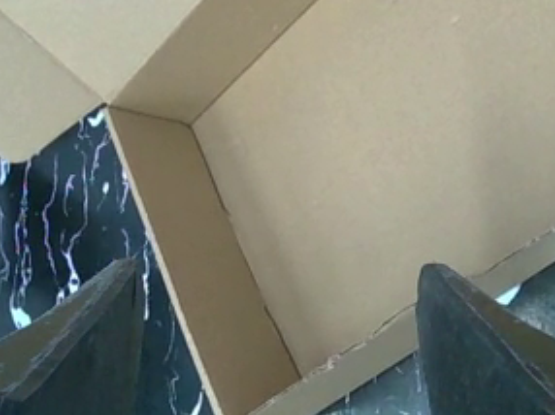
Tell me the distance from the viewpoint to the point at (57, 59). Approx. 38.5 centimeters.
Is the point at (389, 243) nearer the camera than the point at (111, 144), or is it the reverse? The point at (389, 243).
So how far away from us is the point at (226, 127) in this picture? Approx. 42.1 centimeters.
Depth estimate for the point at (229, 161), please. Approx. 41.7 centimeters.
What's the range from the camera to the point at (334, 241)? Approx. 36.7 centimeters.
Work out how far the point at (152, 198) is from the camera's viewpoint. Approx. 37.5 centimeters.
